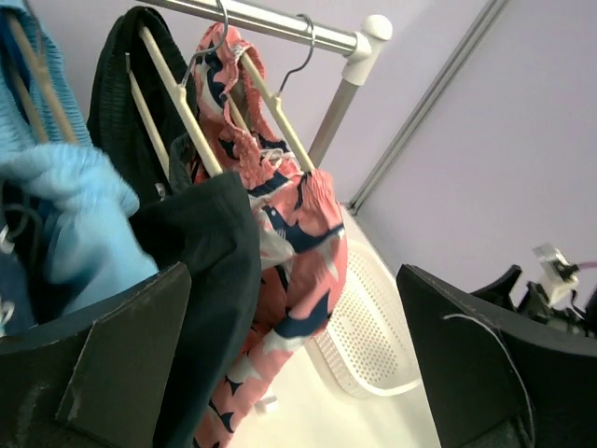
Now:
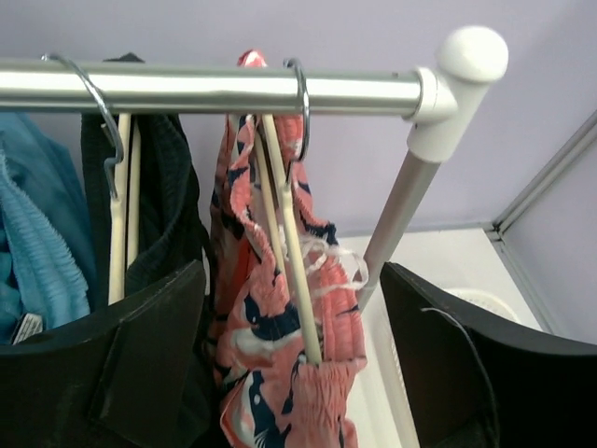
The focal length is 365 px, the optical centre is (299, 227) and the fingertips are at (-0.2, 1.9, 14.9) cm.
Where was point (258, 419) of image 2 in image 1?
[276, 223]
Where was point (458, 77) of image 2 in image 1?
[373, 36]
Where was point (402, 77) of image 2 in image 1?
[348, 33]
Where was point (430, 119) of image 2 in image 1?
[358, 57]
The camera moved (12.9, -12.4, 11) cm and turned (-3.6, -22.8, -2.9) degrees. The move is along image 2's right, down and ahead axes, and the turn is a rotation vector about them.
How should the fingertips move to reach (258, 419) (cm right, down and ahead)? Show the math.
In image 1: (276, 223)
Lens distortion: small
Without the rotation = (276, 223) rotated by (3.6, 22.8, 2.9) degrees = (427, 201)
Disparity in y = 201 - 419 = -218 px
Pixels from centre = 201 - 227 = -26 px
Depth = (focal length · move down - pixels from centre · move ahead) / disparity = (365 · (-12.4) - (-26) · 11) / (-218) = (-4526 - (-286)) / (-218) = -4240 / (-218) = 19.4 cm
Right of the camera = (x - centre x) · depth / focal length = (258 - 299) · 19.4 / 365 = -2.2 cm
Down from the camera = (y - centre y) · depth / focal length = (419 - 227) · 19.4 / 365 = 10.2 cm
Offset = (right, down, depth) - fingertips = (-2.2, 10.2, 19.4) - (-0.2, 1.9, 14.9) = (-2.0, 8.3, 4.5) cm
Is that point where the fingertips would close? no
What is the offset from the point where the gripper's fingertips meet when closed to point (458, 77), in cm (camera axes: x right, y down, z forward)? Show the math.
In image 1: (373, 36)
Lens distortion: small
Without the rotation = (373, 36) rotated by (3.6, 22.8, 2.9) degrees = (569, -27)
Disparity in x = 569 - 458 = 111 px
Pixels from centre = 569 - 299 = 270 px
Depth = (focal length · move right - pixels from centre · move ahead) / disparity = (365 · 12.9 - 270 · 11) / 111 = (4708.5 - 2970) / 111 = 1738.5 / 111 = 15.7 cm
Right of the camera = (x - centre x) · depth / focal length = (458 - 299) · 15.7 / 365 = 6.8 cm
Down from the camera = (y - centre y) · depth / focal length = (77 - 227) · 15.7 / 365 = -6.5 cm
Offset = (right, down, depth) - fingertips = (6.8, -6.5, 15.7) - (-0.2, 1.9, 14.9) = (7.0, -8.4, 0.8) cm
Is that point where the fingertips would close? no
